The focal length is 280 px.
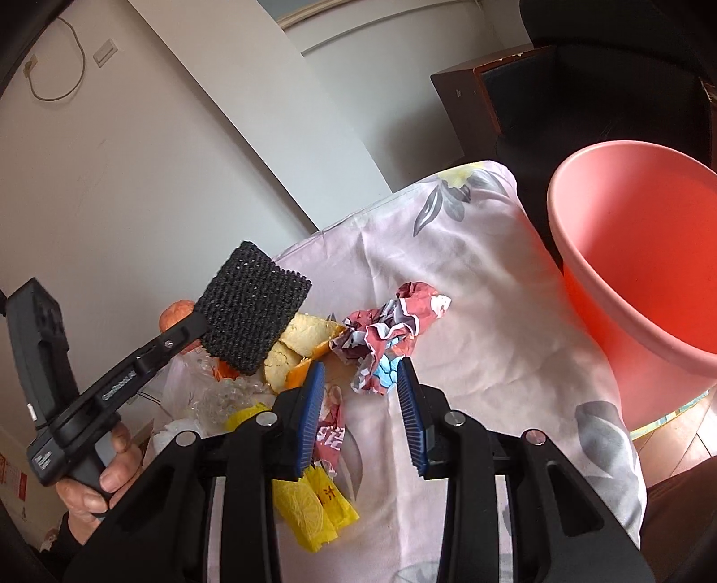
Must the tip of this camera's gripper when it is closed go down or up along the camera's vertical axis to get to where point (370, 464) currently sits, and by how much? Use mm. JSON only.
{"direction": "down", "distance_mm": 66}

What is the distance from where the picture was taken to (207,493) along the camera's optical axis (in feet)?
0.167

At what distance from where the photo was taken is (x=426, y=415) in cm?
8.0

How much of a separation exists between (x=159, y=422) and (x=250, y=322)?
27.3cm

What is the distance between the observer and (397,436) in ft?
0.495

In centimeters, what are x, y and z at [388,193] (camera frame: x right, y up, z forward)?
(9.3, 34.2, 87.6)

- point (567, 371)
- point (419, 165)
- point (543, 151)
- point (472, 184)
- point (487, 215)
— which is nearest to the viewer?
point (567, 371)

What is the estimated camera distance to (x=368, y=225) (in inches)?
11.49

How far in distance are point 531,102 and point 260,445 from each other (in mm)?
903

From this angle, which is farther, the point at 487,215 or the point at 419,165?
the point at 419,165

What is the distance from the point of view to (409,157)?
106.0cm

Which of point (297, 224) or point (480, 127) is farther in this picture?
point (297, 224)

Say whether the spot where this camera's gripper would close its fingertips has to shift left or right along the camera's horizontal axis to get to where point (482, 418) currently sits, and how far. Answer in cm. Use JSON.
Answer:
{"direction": "right", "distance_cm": 6.6}

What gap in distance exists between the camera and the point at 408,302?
0.522 feet

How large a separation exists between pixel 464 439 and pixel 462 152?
1339mm

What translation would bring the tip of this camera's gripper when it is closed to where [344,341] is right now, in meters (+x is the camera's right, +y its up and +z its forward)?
(-0.011, 0.007, 0.051)

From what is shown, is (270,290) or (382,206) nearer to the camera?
(270,290)

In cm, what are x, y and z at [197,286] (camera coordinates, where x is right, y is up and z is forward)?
(-62.8, 3.5, 93.4)

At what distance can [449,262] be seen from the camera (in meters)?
0.210

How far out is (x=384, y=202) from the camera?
289mm

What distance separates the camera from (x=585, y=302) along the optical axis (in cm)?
11.5

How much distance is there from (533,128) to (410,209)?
55.4 cm

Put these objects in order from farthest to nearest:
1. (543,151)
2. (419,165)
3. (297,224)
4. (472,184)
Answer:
(419,165) > (297,224) > (543,151) > (472,184)

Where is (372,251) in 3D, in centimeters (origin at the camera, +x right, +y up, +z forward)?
(1.2, 4.3, 27.0)

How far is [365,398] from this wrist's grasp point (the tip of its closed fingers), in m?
0.061

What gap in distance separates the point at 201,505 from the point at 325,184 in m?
0.845

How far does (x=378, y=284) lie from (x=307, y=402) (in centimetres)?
16.6
